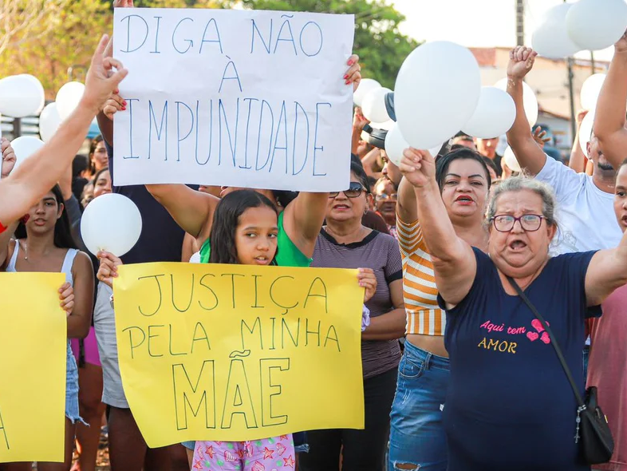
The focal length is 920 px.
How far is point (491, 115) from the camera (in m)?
5.059
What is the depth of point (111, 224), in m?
4.230
